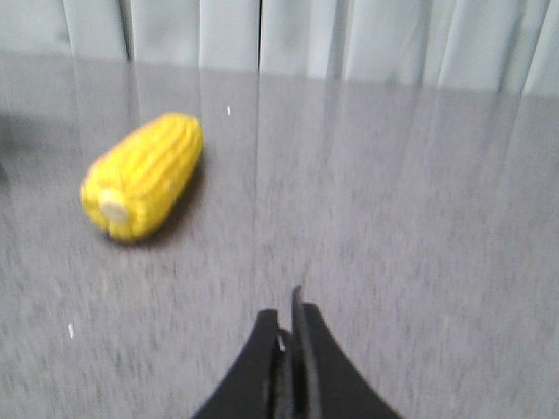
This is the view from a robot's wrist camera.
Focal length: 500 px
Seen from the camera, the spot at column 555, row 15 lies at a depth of 26.7 inches.
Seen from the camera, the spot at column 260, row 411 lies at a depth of 2.9 inches.
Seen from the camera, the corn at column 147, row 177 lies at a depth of 11.9 inches.
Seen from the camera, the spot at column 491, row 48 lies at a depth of 27.7 inches.
